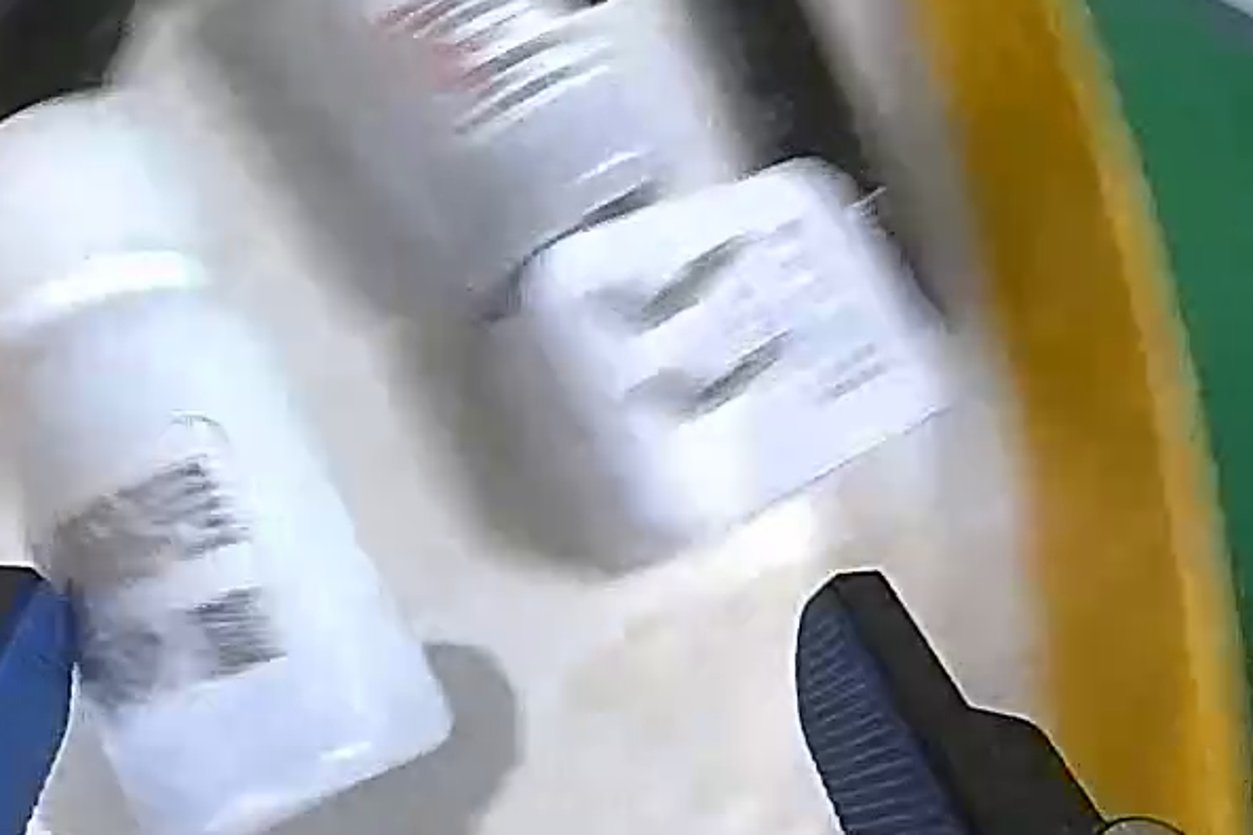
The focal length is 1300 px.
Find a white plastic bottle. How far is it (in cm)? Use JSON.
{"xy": [249, 669], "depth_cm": 11.6}
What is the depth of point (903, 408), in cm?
16.0
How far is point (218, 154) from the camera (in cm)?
17.3
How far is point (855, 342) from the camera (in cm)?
16.2
